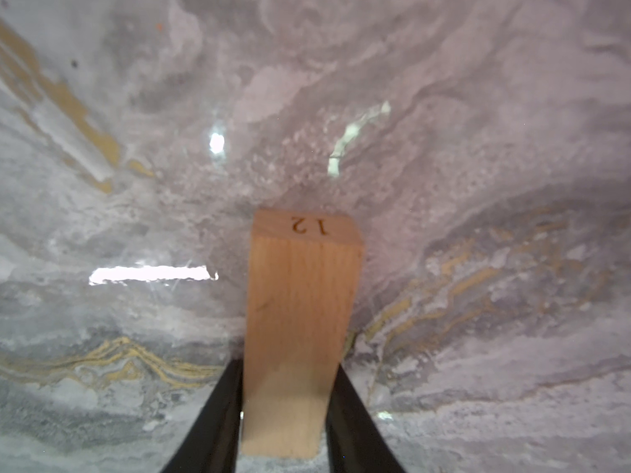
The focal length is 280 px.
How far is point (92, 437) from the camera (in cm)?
11.1
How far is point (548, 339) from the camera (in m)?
0.090
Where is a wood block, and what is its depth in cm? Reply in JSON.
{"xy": [306, 251], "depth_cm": 6.1}
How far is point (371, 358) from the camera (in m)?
0.093
